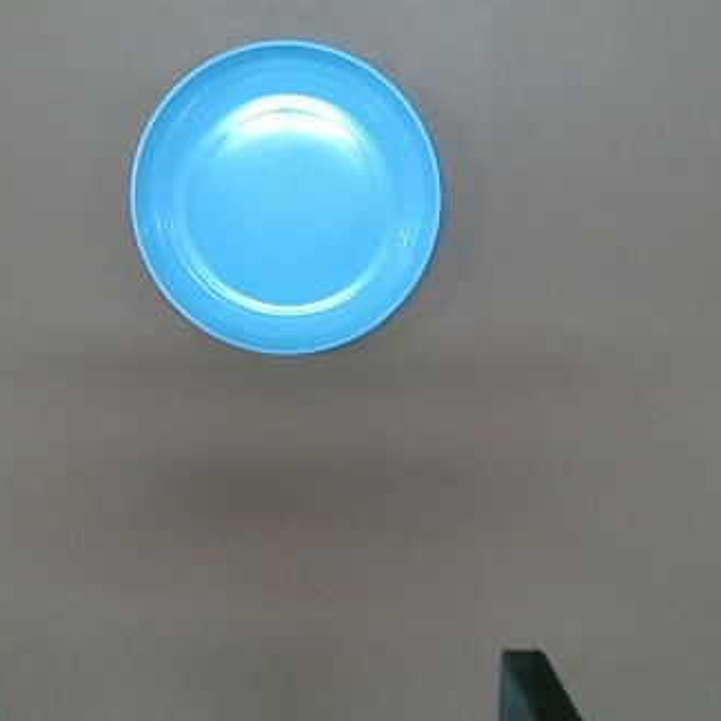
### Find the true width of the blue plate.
0.197 metres

